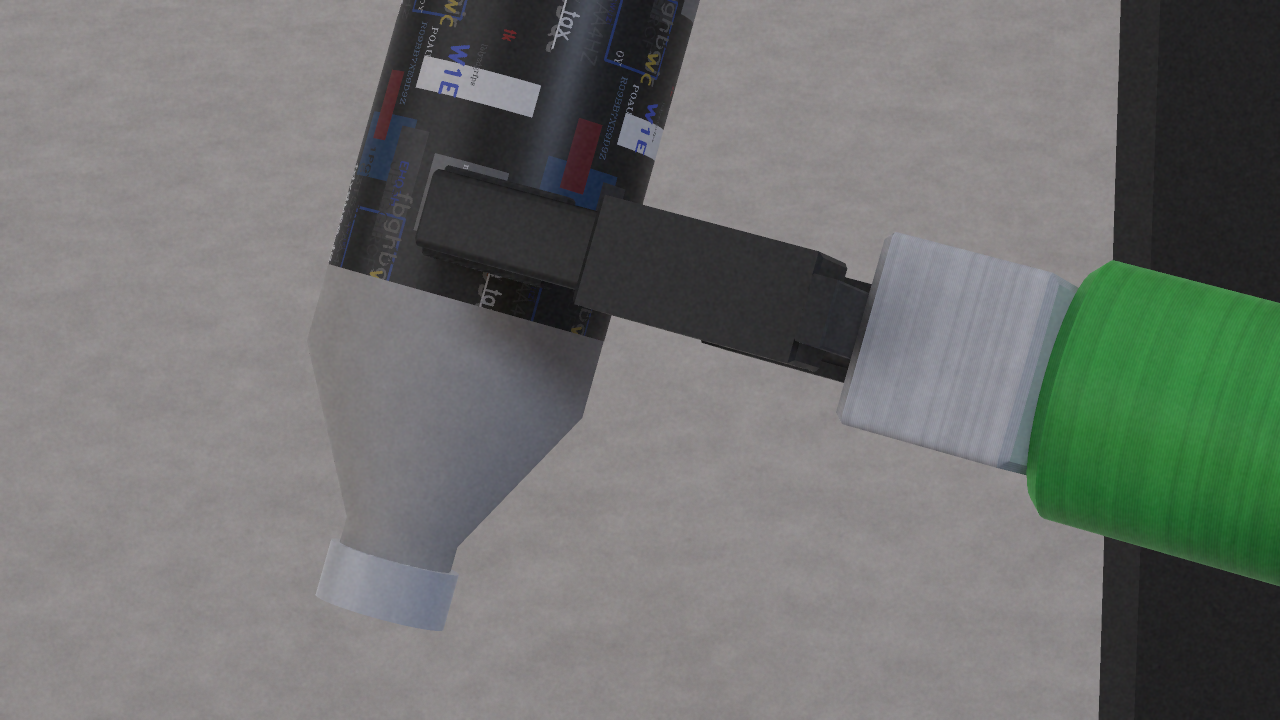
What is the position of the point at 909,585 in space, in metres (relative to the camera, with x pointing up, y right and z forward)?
(-0.201, 0.241, 2.818)

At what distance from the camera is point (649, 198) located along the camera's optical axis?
12.157ft

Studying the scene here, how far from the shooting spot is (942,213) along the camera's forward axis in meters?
3.63

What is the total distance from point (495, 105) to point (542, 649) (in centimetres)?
207.6

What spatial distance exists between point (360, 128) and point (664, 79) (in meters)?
3.29

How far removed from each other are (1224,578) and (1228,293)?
975 mm

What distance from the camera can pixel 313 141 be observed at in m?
3.92

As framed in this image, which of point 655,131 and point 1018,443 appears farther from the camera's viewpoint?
point 655,131

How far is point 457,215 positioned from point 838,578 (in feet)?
7.18

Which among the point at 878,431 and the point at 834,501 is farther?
the point at 834,501

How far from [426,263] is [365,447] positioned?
0.04 m

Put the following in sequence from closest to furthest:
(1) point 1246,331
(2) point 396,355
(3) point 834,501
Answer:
(1) point 1246,331
(2) point 396,355
(3) point 834,501

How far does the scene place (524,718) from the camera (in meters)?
2.63

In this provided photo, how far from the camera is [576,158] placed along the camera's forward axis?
0.69 meters

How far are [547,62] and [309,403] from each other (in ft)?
8.38

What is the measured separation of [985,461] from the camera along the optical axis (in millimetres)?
636

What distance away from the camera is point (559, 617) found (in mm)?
2785

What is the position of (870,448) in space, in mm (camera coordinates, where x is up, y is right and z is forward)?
(-86, 225, 3075)

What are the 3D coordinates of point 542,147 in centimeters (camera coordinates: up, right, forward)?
(4.6, -2.1, 68.2)

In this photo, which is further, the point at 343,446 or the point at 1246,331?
the point at 343,446

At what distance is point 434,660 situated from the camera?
2.72 m

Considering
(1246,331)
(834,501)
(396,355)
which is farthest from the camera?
(834,501)

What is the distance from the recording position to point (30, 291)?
3508 millimetres
